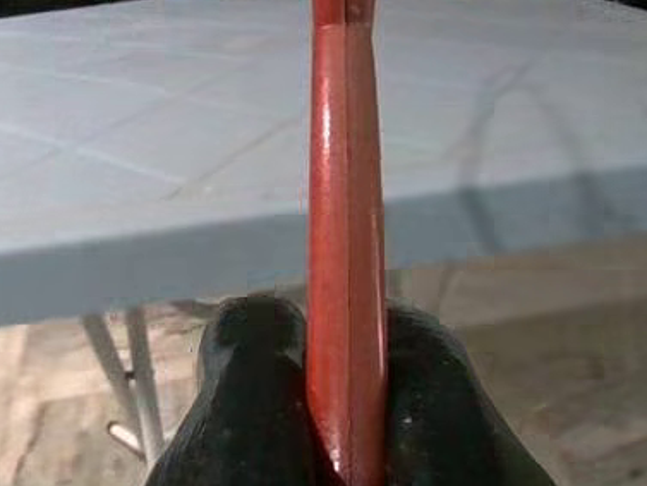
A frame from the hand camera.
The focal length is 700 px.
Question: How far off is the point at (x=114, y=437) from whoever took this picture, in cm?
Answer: 119.9 centimeters

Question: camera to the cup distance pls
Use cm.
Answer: This photo doesn't show any cup.

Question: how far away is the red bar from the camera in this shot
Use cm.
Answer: 7.6 centimeters

